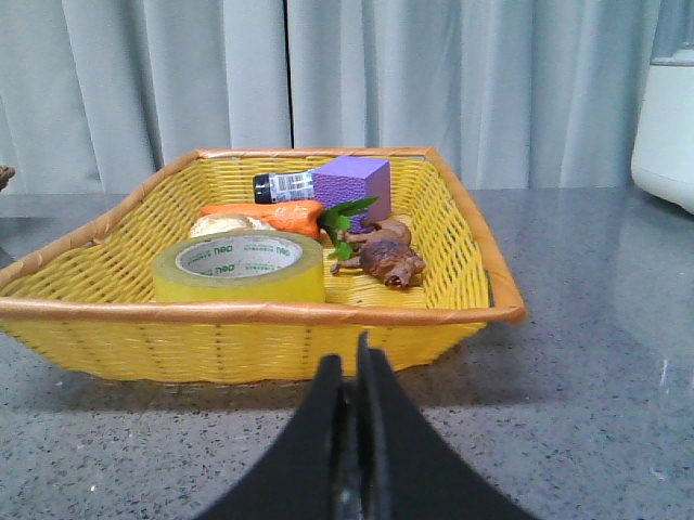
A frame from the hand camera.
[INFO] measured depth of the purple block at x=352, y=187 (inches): 20.5
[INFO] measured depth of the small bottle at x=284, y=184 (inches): 22.6
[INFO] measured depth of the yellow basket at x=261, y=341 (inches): 11.0
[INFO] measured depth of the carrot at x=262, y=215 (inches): 20.5
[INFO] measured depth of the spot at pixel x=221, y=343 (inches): 11.1
